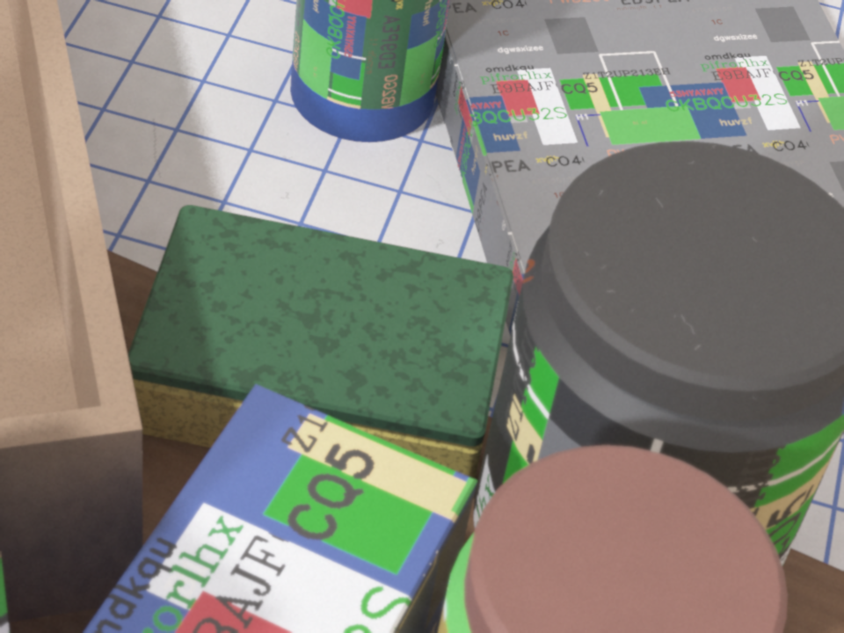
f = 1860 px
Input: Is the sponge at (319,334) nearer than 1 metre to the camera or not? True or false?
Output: true
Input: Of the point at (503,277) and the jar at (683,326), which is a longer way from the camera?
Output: point at (503,277)
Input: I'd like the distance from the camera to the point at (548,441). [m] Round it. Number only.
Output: 0.45
